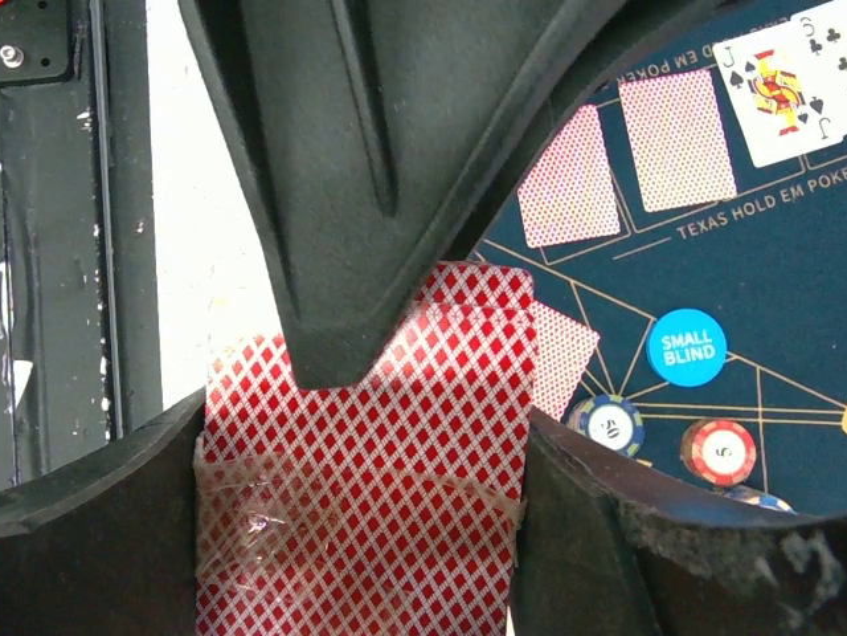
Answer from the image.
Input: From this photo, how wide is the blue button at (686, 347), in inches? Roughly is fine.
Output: 2 in
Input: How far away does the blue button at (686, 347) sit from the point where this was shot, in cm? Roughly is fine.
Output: 37 cm
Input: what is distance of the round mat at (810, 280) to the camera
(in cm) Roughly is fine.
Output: 37 cm
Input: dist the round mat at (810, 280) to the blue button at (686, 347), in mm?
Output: 98 mm
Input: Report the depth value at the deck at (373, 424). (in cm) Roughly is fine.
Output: 11 cm
